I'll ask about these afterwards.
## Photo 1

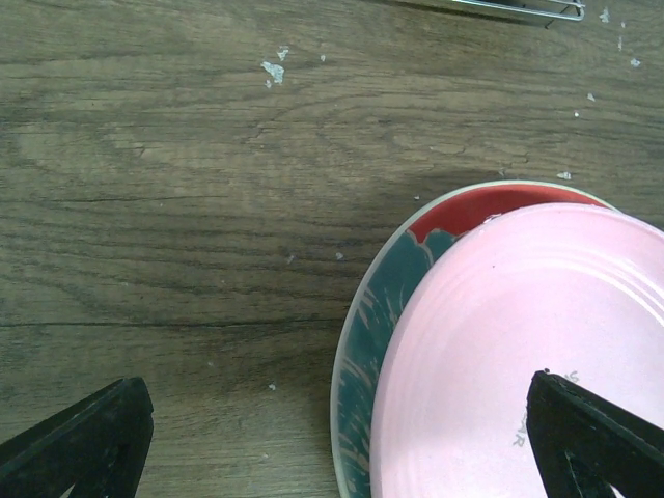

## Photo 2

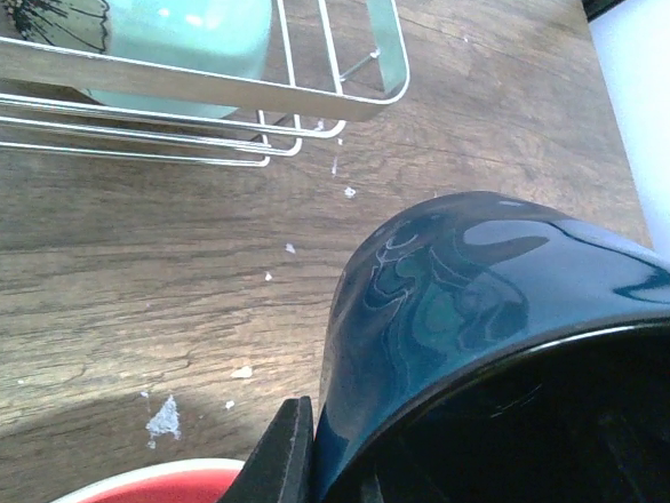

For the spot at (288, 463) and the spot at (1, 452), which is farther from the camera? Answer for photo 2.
spot at (1, 452)
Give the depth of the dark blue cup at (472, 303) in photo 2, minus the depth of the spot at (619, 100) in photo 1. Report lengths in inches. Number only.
-8.9
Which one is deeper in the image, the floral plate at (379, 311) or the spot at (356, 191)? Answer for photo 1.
spot at (356, 191)
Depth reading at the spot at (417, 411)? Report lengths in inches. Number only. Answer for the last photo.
2.5
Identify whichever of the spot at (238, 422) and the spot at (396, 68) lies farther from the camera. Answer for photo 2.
spot at (238, 422)
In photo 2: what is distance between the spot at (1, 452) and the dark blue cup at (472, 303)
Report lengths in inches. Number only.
7.4
